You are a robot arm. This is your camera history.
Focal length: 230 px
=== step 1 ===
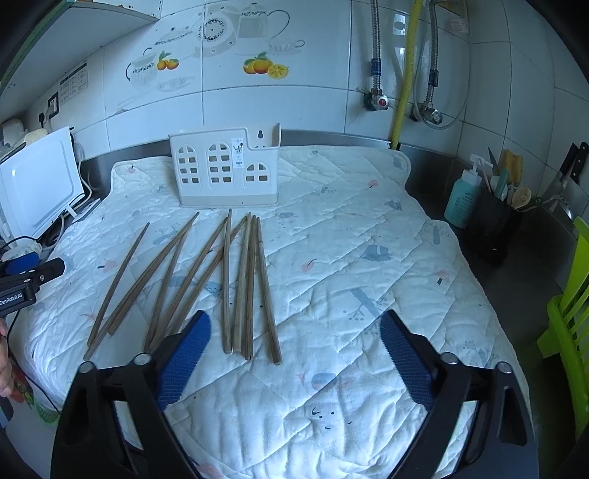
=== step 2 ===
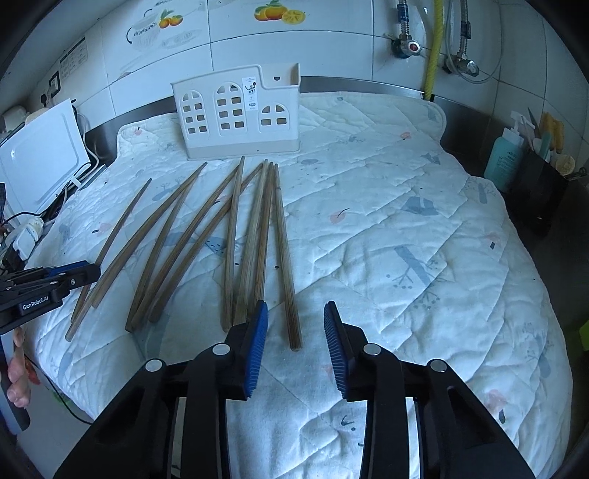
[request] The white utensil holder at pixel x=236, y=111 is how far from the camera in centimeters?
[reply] 27.3
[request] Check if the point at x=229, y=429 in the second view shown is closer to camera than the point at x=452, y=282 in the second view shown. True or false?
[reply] True.
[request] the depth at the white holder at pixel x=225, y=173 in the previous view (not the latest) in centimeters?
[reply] 35.6
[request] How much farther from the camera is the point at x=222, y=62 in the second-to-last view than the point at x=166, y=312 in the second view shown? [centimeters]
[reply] 21.3
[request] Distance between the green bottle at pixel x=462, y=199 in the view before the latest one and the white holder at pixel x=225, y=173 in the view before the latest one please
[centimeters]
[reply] 46.4
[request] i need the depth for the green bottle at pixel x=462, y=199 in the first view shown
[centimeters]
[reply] 36.4
